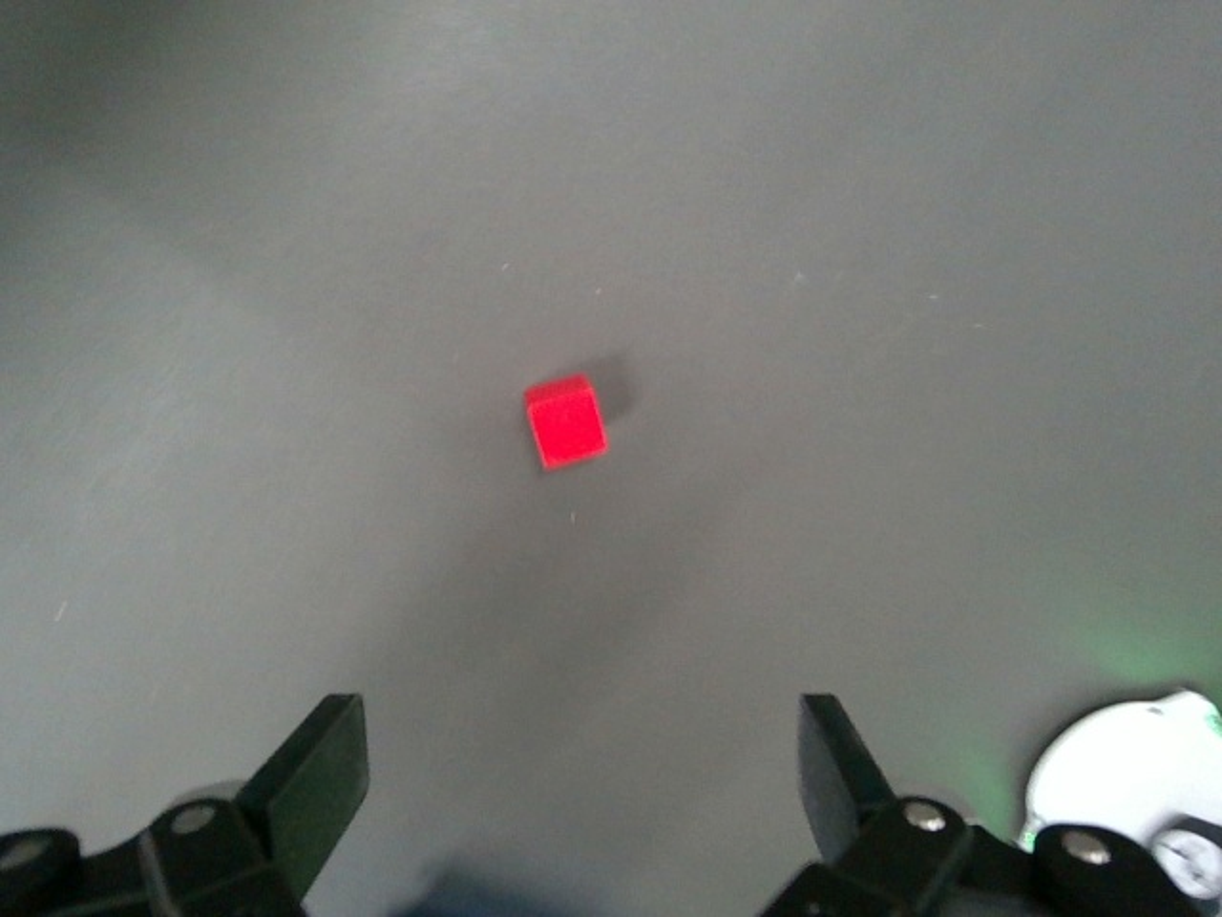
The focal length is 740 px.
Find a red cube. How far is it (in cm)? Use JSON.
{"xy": [562, 409], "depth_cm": 38.2}
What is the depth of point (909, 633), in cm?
51.5
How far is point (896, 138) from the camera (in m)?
0.398
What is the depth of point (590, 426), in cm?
38.8
